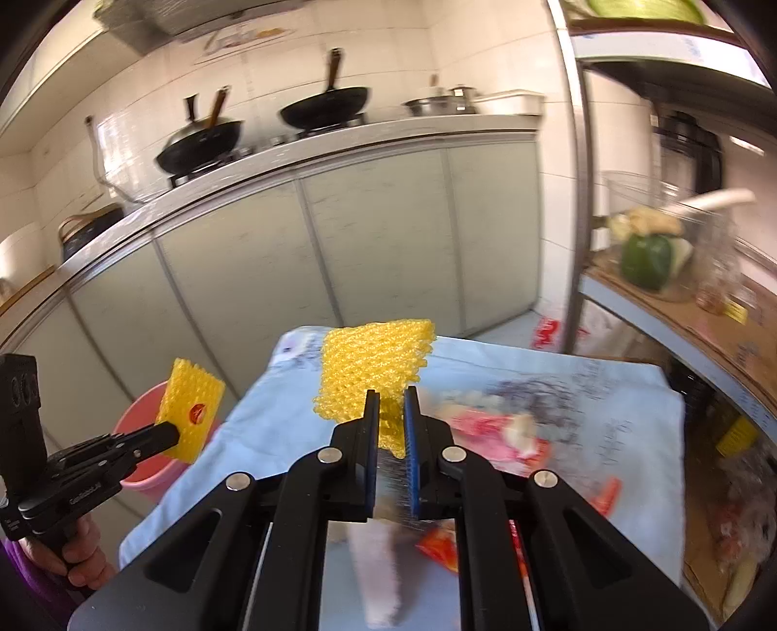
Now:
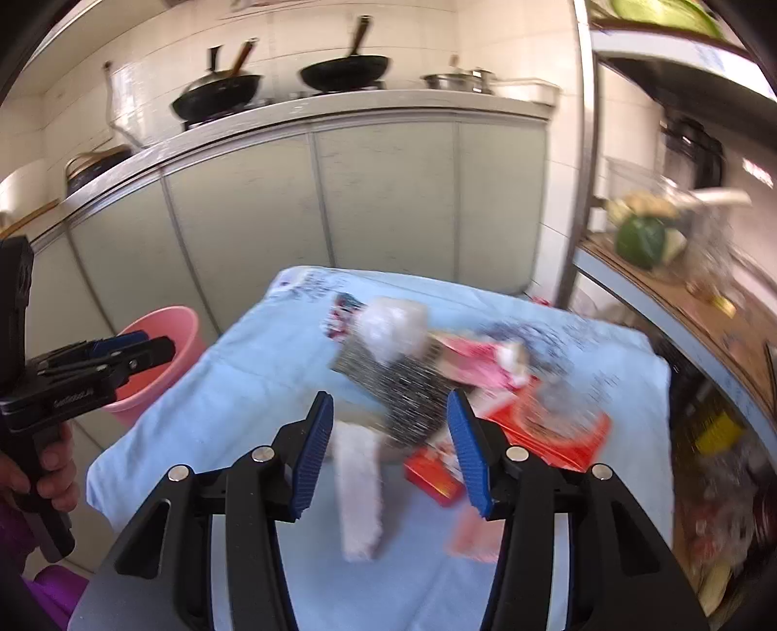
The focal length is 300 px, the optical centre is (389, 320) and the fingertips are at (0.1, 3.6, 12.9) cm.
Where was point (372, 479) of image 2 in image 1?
[388, 563]
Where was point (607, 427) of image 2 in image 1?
[620, 480]
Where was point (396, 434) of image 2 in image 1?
[407, 520]
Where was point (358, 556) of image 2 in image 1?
[380, 624]
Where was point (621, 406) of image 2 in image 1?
[634, 453]
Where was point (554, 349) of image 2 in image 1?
[564, 401]
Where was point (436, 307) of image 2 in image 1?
[441, 369]
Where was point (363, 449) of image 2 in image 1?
[376, 540]
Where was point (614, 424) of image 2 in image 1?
[627, 476]
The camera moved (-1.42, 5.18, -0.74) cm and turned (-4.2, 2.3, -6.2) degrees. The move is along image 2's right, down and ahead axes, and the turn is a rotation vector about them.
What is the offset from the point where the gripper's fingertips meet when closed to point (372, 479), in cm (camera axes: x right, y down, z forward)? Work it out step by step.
In image 1: (388, 563)
Lens distortion: too large to triangulate
Depth by eye ≈ 17.3 cm
Right of the camera ≈ -1.1 cm
Down from the camera ≈ 10.2 cm
Offset = (right, down, depth) - fingertips = (-1.1, 10.2, 17.3) - (0.1, 3.6, 12.9) = (-1.2, 6.6, 4.4) cm
Would closing now pinch that exact spot? no
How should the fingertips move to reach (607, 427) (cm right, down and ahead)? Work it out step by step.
In image 1: (620, 480)
Lens distortion: too large to triangulate
Depth by eye ≈ 16.7 cm
Right of the camera ≈ 16.0 cm
Down from the camera ≈ 7.9 cm
Offset = (right, down, depth) - fingertips = (16.0, 7.9, 16.7) - (0.1, 3.6, 12.9) = (15.9, 4.3, 3.8) cm
Would closing now pinch that exact spot? no
